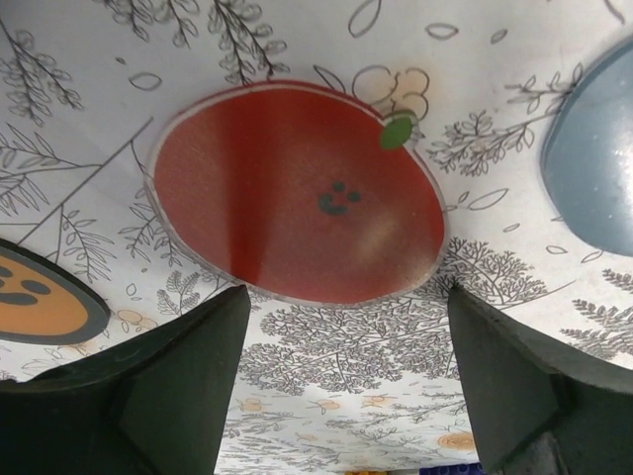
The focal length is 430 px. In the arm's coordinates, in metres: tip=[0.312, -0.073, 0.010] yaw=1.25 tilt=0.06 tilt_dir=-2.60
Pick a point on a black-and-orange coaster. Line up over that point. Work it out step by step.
Black-and-orange coaster: pixel (6, 297)
Where the gripper would land: (347, 292)
Offset right in the image ≈ -0.133 m
Offset up in the image ≈ -0.014 m
Image right, in the arm's axes = (cos(yaw), sin(yaw)) = (cos(1.25), sin(1.25)) = (0.315, 0.949)
Image up, in the arm's axes = (-sin(yaw), cos(yaw)) = (-0.949, 0.315)
Move = offset right × image right + offset up × image up = -0.133 × (0.315, 0.949) + (-0.014) × (-0.949, 0.315) = (-0.029, -0.131) m
Target = tip + move = (0.312, -0.073) + (-0.029, -0.131) = (0.283, -0.204) m
Length of the move = √((-0.029)² + (-0.131)²) = 0.134 m
Lined up before moving (within 0.02 m)? 0.134 ≥ 0.02, so no
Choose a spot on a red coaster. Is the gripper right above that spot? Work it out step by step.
Red coaster: pixel (303, 207)
Where the gripper would land: (347, 292)
Offset right in the image ≈ -0.013 m
Offset up in the image ≈ 0.041 m
Image right, in the arm's axes = (cos(yaw), sin(yaw)) = (cos(1.25), sin(1.25)) = (0.315, 0.949)
Image up, in the arm's axes = (-sin(yaw), cos(yaw)) = (-0.949, 0.315)
Move = offset right × image right + offset up × image up = -0.013 × (0.315, 0.949) + 0.041 × (-0.949, 0.315) = (-0.043, 0.001) m
Target = tip + move = (0.312, -0.073) + (-0.043, 0.001) = (0.269, -0.072) m
Length of the move = √((-0.043)² + 0.001²) = 0.043 m
Lined up (within 0.02 m)? 0.043 ≥ 0.02, so no
